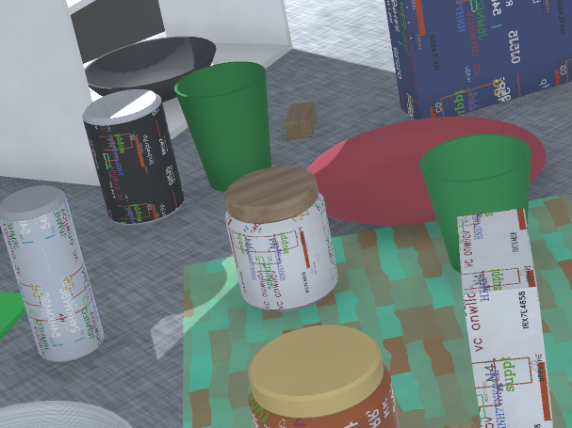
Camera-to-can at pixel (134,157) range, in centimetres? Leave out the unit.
123.8
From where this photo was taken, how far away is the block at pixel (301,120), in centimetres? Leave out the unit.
138.1
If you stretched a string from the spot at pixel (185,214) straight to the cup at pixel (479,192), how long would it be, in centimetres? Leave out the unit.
34.3
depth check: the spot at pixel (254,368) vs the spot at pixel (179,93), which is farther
spot at pixel (179,93)
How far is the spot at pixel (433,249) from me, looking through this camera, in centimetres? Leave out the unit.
113.1
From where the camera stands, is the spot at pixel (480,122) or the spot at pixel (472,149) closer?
spot at pixel (472,149)
